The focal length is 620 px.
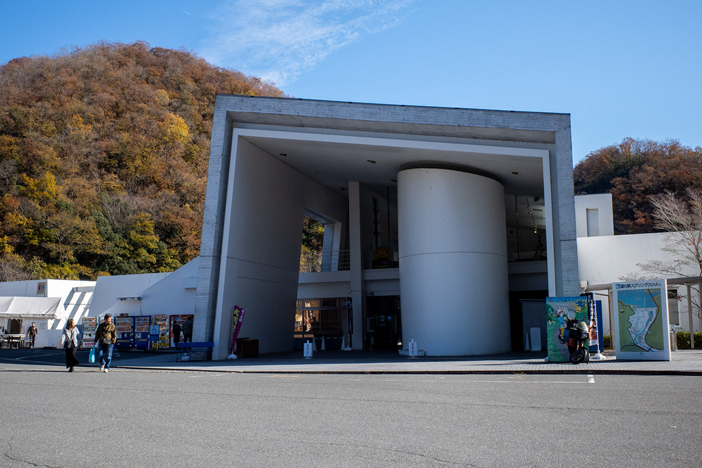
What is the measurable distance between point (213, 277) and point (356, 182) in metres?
9.70

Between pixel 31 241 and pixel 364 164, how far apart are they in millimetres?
35277

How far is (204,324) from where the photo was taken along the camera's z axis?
20.5m

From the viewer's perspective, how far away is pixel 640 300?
1563 centimetres

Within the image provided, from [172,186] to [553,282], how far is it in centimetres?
4639

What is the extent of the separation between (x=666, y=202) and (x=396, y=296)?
13661mm

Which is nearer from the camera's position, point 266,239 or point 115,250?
point 266,239

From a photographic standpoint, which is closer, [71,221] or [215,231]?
[215,231]

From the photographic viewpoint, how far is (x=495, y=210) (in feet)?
75.2

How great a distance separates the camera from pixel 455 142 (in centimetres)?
2033

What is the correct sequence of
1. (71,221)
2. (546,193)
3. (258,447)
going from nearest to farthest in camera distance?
1. (258,447)
2. (546,193)
3. (71,221)

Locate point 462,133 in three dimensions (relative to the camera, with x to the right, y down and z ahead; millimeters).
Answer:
(3583, -3227, 19957)

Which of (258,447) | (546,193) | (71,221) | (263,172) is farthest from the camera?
(71,221)

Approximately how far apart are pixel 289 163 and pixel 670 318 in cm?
1727

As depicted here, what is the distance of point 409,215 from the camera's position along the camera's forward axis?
22317mm

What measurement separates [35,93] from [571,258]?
5959cm

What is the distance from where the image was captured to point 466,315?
21.3 m

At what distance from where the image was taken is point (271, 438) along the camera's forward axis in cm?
616

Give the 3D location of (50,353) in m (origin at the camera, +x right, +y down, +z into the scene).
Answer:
(-12.37, 4.91, 24.96)

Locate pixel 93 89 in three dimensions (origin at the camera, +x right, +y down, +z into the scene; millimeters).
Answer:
(-26910, -15082, 63690)

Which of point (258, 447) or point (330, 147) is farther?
point (330, 147)

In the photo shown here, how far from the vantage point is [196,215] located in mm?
55995

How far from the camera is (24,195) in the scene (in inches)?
1999
